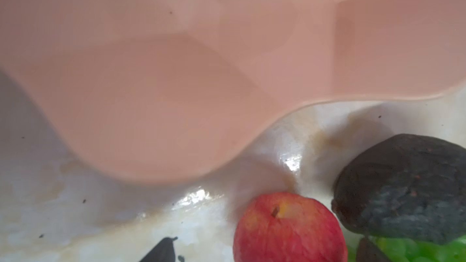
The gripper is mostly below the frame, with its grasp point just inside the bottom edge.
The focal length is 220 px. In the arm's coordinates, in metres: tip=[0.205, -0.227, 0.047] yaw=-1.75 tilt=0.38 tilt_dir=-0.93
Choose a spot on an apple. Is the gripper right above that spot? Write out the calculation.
Apple: at (289, 251)
Where the gripper would land: (260, 246)
Error right in the image ≈ 0.011 m
Error up in the image ≈ 0.000 m
Image right, in the arm's axes = (cos(yaw), sin(yaw)) = (cos(-1.75), sin(-1.75)) = (-0.178, -0.984)
Image up, in the arm's axes = (-sin(yaw), cos(yaw)) = (0.984, -0.178)
Move = error right × image right + error up × image up = 0.011 × (-0.178, -0.984) + 0.000 × (0.984, -0.178) = (-0.002, -0.011) m
Goal = tip + move = (0.205, -0.227) + (-0.002, -0.011) = (0.203, -0.238) m
Length of the move = √((-0.002)² + (-0.011)²) = 0.011 m
Lined up (within 0.02 m)? 0.011 < 0.02, so yes
